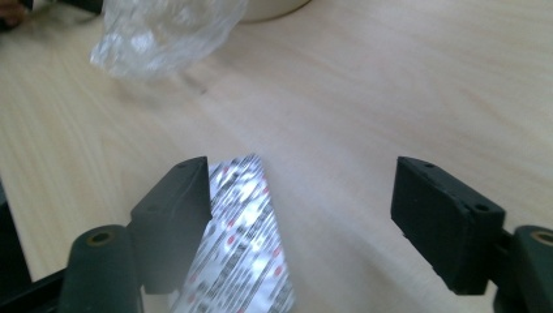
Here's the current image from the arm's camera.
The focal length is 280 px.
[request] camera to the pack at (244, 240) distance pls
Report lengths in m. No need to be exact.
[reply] Roughly 0.14 m
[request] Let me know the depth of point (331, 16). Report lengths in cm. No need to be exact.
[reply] Roughly 24 cm
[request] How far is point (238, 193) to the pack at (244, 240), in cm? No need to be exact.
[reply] Roughly 3 cm
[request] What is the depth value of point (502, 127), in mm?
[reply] Roughly 162 mm
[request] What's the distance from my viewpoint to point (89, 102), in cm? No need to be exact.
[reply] Roughly 24 cm
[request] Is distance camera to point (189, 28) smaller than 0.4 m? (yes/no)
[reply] Yes
